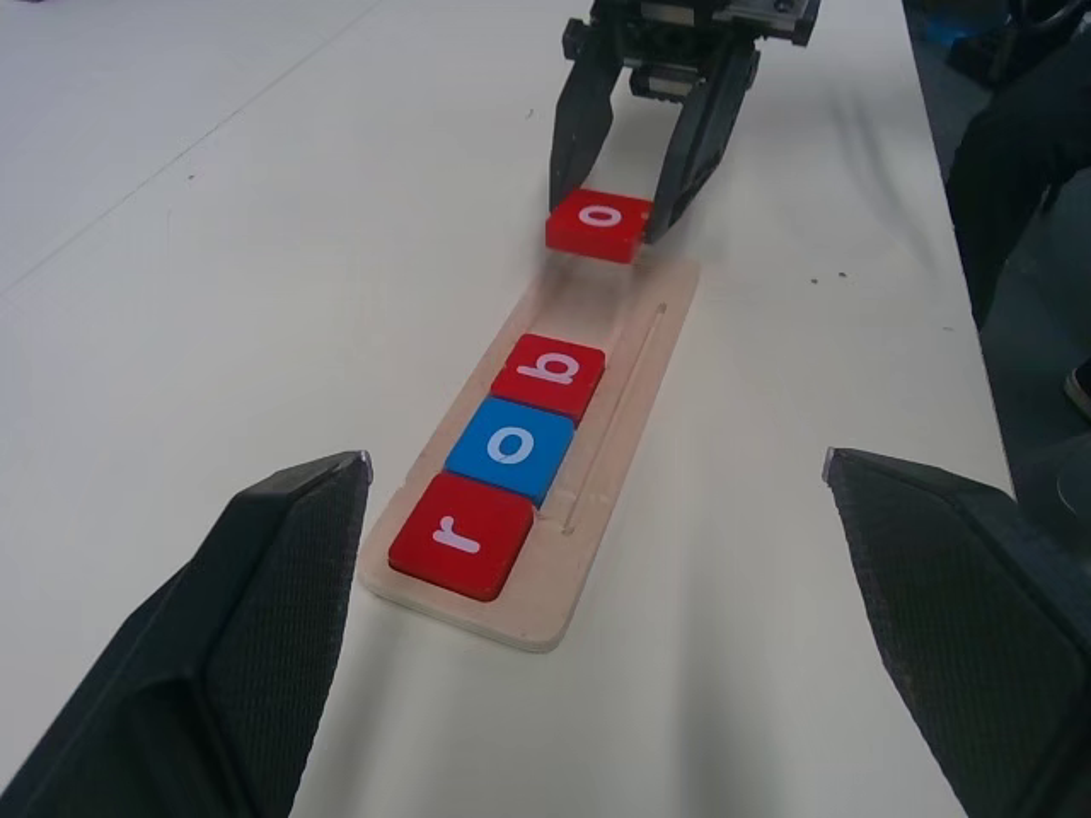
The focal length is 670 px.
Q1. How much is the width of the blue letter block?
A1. around 3.2 cm

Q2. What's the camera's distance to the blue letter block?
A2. around 21.0 cm

